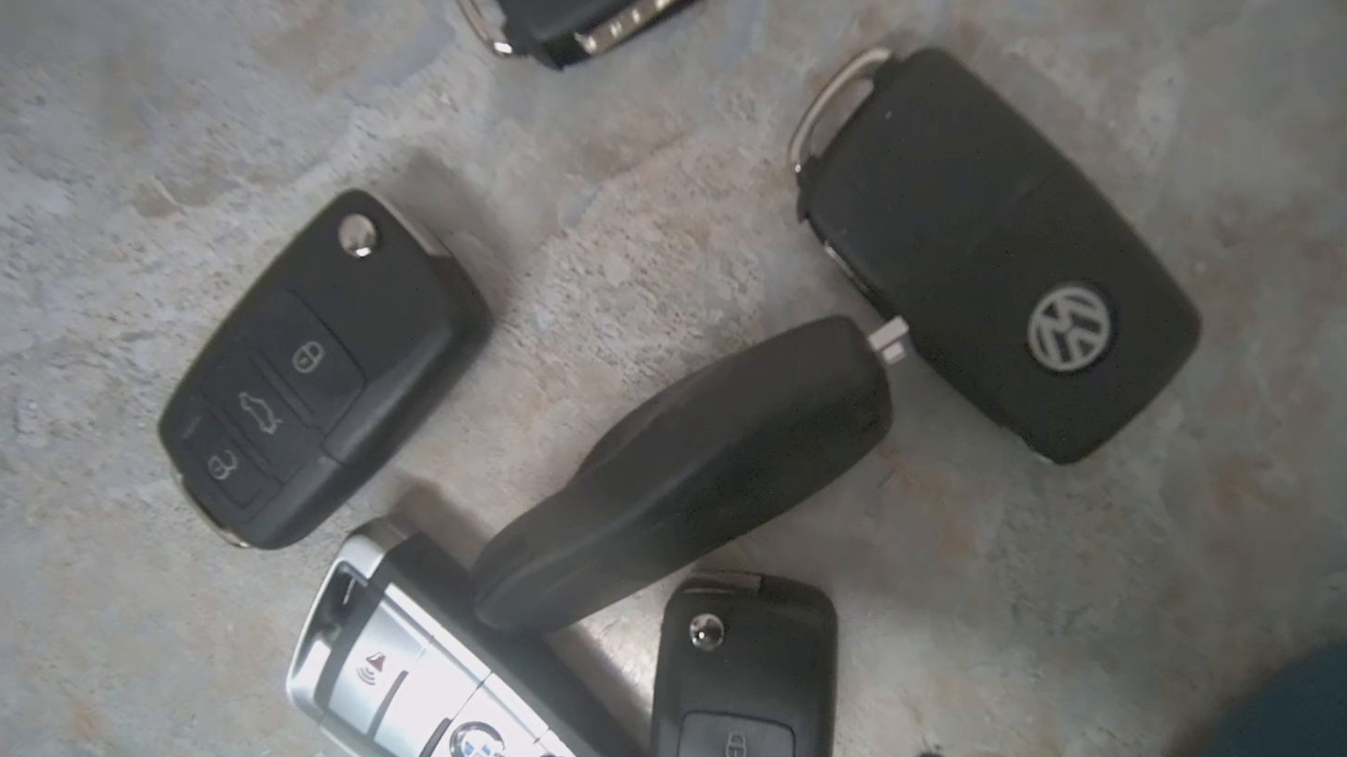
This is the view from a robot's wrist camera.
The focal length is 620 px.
Q1. how far is the black car key at (358, 328) from the black flip key at (954, 213) in real life
Report lengths in centimeters.
A1. approx. 10.4 cm

Q2. Give the depth of the black flip key at (954, 213) relative to the camera. Report lengths in centimeters.
A2. approx. 9.9 cm

Q3. Roughly how long would you say the black car key at (358, 328) is? Report lengths in centimeters.
A3. approx. 6.8 cm

Q4. How far off is the black car key at (358, 328) from whoever took this picture? Report lengths in centimeters.
A4. approx. 11.1 cm

